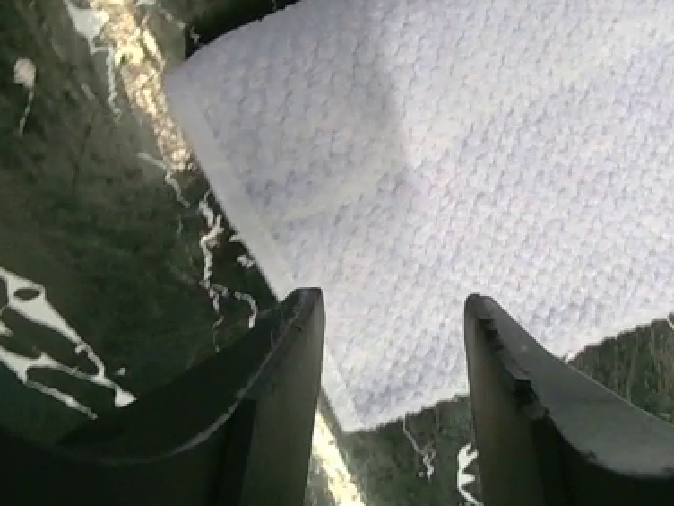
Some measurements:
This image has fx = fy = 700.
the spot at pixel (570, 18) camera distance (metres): 0.158
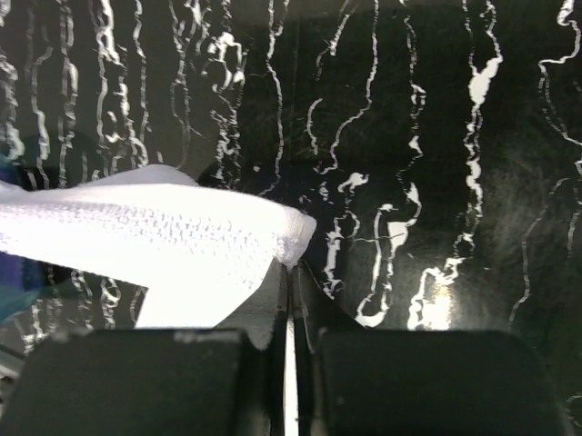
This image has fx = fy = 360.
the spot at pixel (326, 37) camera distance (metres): 0.249
